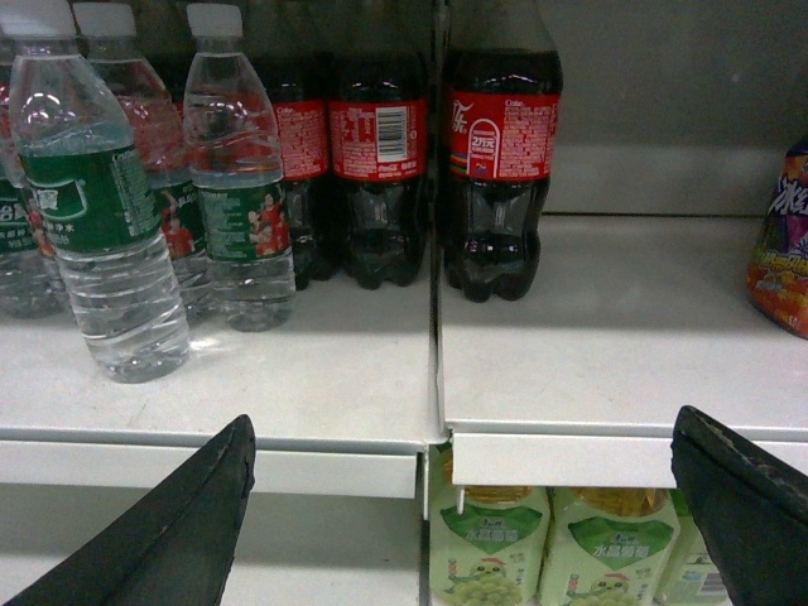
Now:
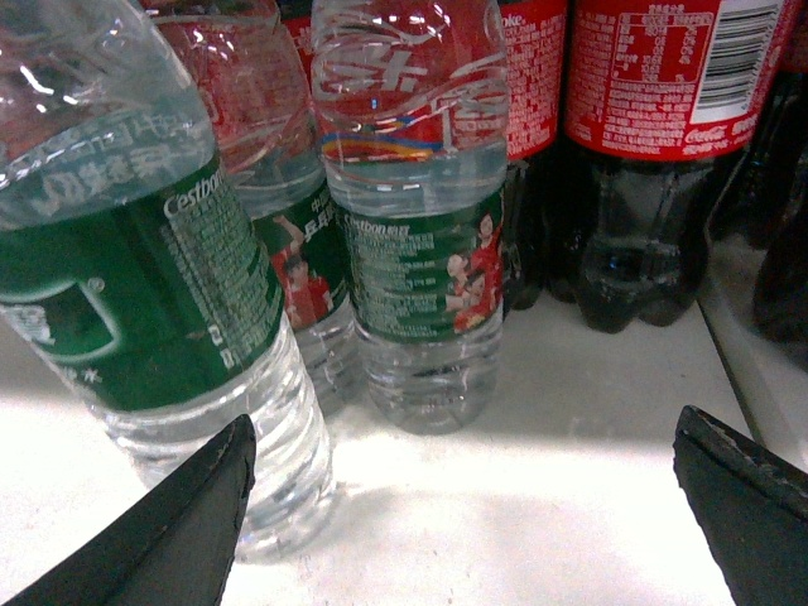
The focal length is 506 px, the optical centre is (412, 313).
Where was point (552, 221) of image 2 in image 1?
[334, 223]
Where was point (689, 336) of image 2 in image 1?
[416, 291]
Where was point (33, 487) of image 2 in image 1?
out of view
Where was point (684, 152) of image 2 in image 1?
[379, 176]
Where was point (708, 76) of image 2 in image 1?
[380, 140]
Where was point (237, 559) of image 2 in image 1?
[125, 381]
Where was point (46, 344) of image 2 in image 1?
[53, 209]
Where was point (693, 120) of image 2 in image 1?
[379, 160]
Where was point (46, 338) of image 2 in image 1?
[54, 207]
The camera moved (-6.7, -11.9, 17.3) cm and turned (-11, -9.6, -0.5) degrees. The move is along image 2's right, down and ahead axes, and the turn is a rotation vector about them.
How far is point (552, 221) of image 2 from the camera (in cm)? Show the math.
Same point in image 1: (334, 223)
Lens distortion: small
With the camera's turn undone = (334, 223) rotated by (11, 9.6, 0.5) degrees = (419, 119)
Parallax in x = 419 - 552 = -133 px
Pixels from centre = 419 - 412 = 7 px
Depth = (focal length * move right - pixels from centre * move ahead) / parallax = (506 * (-6.7) - 7 * 17.3) / (-133) = (-3390.2 - 121.1) / (-133) = -3511.3 / (-133) = 26.4 cm
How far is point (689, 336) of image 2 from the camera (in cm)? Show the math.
Same point in image 1: (416, 291)
Lens distortion: small
With the camera's turn undone = (416, 291) rotated by (11, 9.6, 0.5) degrees = (504, 191)
Parallax in x = 504 - 689 = -185 px
Pixels from centre = 504 - 412 = 92 px
Depth = (focal length * move right - pixels from centre * move ahead) / parallax = (506 * (-6.7) - 92 * 17.3) / (-185) = (-3390.2 - 1591.6) / (-185) = -4981.8 / (-185) = 26.9 cm
